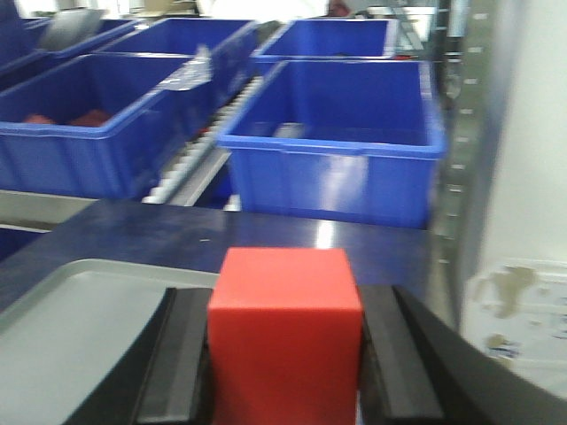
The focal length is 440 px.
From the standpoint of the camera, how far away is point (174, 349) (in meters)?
0.089

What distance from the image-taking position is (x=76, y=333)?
1.606 feet

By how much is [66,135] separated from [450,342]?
78.7cm

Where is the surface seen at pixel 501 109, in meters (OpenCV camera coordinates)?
(0.416, -0.168, 0.846)

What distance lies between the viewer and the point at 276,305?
91 millimetres

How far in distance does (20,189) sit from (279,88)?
58.0 centimetres

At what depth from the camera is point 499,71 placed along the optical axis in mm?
854

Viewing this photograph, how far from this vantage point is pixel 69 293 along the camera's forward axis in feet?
1.821

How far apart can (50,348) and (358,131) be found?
2.697ft

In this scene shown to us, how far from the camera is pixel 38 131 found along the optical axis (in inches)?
29.67

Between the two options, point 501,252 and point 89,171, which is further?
point 501,252

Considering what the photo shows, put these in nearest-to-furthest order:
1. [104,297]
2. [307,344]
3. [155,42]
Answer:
[307,344] < [104,297] < [155,42]

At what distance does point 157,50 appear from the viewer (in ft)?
4.841

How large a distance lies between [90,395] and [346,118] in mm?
1065

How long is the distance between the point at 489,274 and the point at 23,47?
4.047 feet

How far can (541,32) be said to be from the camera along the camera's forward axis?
742mm

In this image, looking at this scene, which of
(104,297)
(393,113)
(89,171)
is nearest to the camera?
(104,297)

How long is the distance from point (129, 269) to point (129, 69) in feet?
2.489

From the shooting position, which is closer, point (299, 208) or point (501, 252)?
point (299, 208)

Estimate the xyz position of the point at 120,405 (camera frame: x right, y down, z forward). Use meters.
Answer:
(-0.027, 0.035, 0.073)

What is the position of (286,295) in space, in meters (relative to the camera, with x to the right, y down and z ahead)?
(0.001, 0.021, 0.095)

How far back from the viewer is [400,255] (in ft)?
2.055

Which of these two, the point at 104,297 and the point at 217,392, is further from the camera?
the point at 104,297
